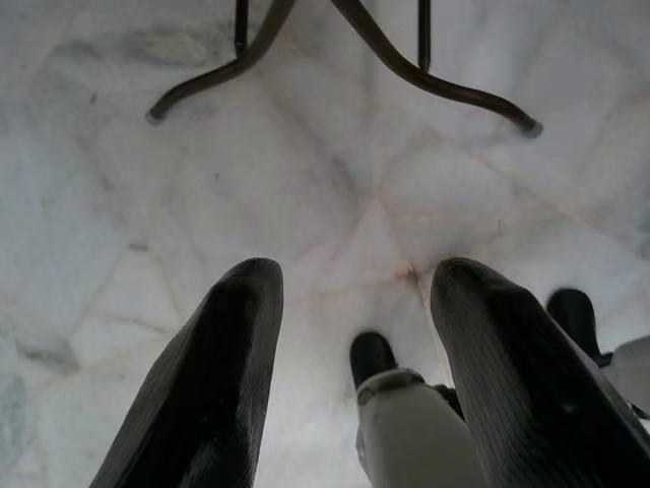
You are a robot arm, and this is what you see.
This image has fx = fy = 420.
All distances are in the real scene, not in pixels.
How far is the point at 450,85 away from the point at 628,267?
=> 41.2 cm
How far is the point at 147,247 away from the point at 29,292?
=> 22.9 cm
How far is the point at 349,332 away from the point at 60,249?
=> 53.3 cm
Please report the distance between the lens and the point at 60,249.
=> 73.7 cm
